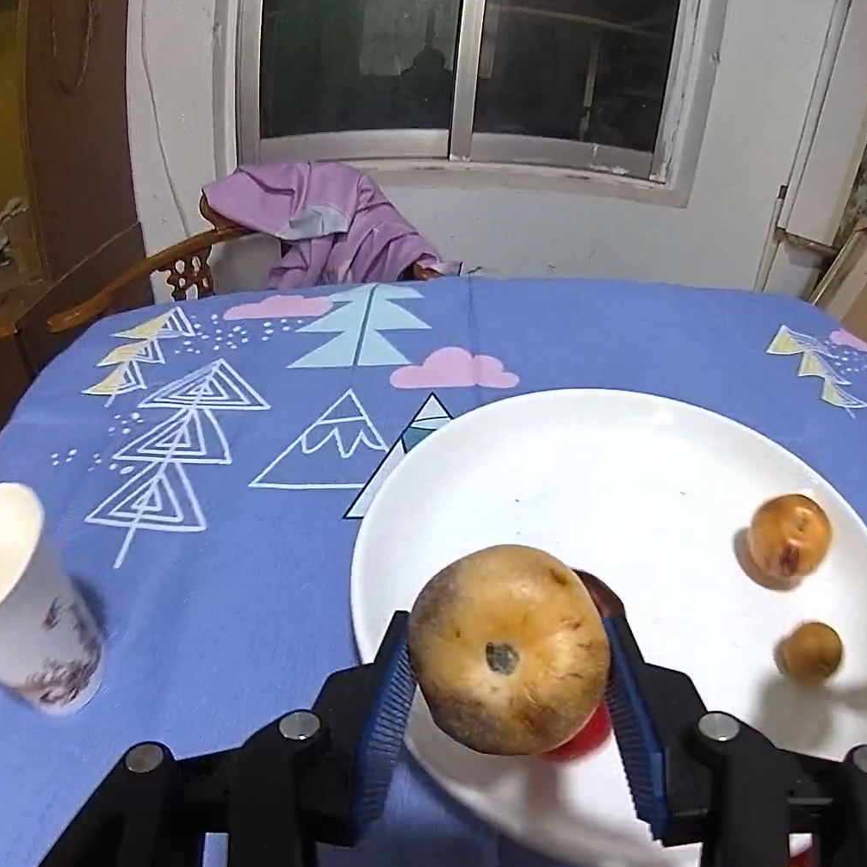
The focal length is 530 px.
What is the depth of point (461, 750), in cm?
16.0
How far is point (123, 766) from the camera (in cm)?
6.1
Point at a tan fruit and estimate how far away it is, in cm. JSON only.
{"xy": [507, 637], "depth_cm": 9.8}
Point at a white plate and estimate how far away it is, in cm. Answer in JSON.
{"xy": [641, 490], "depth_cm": 28.8}
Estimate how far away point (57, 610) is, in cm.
14.3
